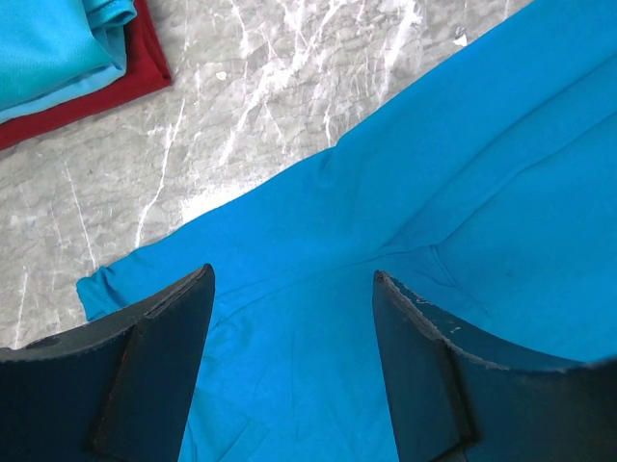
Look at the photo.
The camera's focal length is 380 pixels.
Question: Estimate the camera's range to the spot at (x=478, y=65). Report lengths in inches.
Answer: 10.3 in

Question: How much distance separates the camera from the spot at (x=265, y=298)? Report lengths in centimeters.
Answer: 28.3 cm

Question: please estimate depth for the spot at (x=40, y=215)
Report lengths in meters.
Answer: 0.301 m

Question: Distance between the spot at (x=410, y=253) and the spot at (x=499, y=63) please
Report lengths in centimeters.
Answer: 14.7 cm

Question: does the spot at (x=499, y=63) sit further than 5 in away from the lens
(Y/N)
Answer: Y

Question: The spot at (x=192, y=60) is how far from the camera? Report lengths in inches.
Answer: 11.2 in

